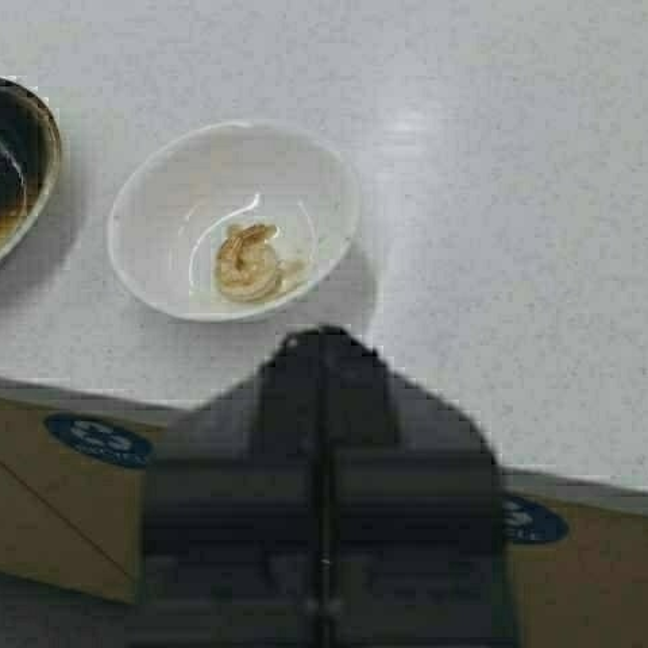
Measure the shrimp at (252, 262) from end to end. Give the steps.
True size ≈ 3.5 cm
Edges: (216, 265), (279, 261)
Size in the image = √((279 − 216)² + (265 − 261)²) = 63 px
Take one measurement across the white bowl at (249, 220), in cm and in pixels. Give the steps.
True size ≈ 13.7 cm
Edges: (110, 220), (357, 220)
Size in the image = 357 − 110 = 247 px
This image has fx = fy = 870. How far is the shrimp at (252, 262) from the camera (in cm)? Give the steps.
Distance = focal length × true size / size in the image = 870 × 3.5 / 63 = 48.3 cm
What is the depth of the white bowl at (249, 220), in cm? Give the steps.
Distance = focal length × true size / size in the image = 870 × 13.7 / 247 = 48.3 cm
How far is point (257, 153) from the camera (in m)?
0.508
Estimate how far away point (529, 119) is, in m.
0.541
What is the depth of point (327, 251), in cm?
48.3
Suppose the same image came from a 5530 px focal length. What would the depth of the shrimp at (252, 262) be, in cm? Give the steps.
Distance = focal length × true size / size in the image = 5530 × 3.5 / 63 = 307.2 cm
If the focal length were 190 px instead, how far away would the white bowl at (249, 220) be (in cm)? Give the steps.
Distance = focal length × true size / size in the image = 190 × 13.7 / 247 = 10.5 cm
